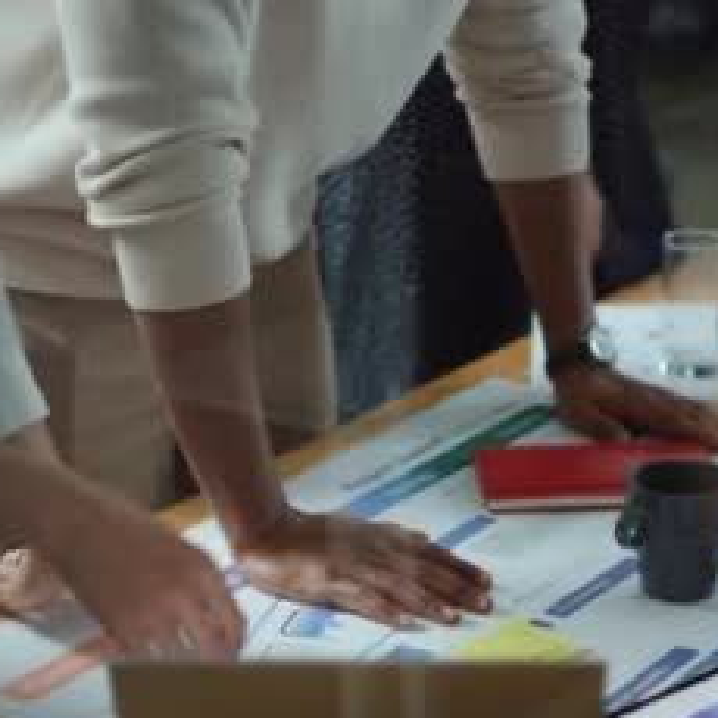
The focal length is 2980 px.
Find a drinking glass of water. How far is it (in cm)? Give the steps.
Position in the image: (694, 304)
Opposite edges: (691, 376), (697, 232)
Size in the image = √((697 − 691)² + (376 − 232)²) = 144 px
Real size ≈ 12.4 cm
Distance = focal length × real size / size in the image = 2980 × 12.4 / 144 = 256.6 cm
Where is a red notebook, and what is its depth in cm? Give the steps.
Position in the image: (569, 472)
Opposite edges: (482, 485), (707, 454)
Size in the image = √((707 − 482)² + (485 − 454)²) = 227 px
Real size ≈ 17.1 cm
Distance = focal length × real size / size in the image = 2980 × 17.1 / 227 = 224.5 cm
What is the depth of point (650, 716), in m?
1.905
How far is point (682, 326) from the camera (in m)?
2.590
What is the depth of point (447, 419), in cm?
238.9
